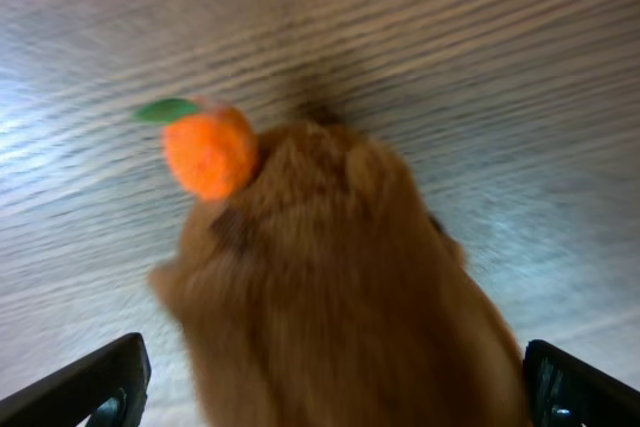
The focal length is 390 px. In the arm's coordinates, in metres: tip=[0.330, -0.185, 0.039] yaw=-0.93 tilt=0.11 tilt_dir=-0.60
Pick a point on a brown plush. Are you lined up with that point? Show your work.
Brown plush: pixel (346, 331)
Where the gripper would land: (327, 259)
Gap right in the image ~ 0.000 m
Gap up in the image ~ 0.018 m, ignoring height (the point only appears below the landing spot because of the viewpoint)
Image right, in the arm's axes = (cos(yaw), sin(yaw)) = (cos(-0.93), sin(-0.93)) = (0.598, -0.802)
Image up, in the arm's axes = (-sin(yaw), cos(yaw)) = (0.802, 0.598)
Move = gap right * image right + gap up * image up = 0.000 * (0.598, -0.802) + 0.018 * (0.802, 0.598) = (0.014, 0.011) m
New position = tip + move = (0.330, -0.185) + (0.014, 0.011) = (0.344, -0.174) m
Length of the move = sqrt(0.014**2 + 0.011**2) = 0.018 m
Lined up (within 0.02 m)? 0.018 < 0.02, so yes
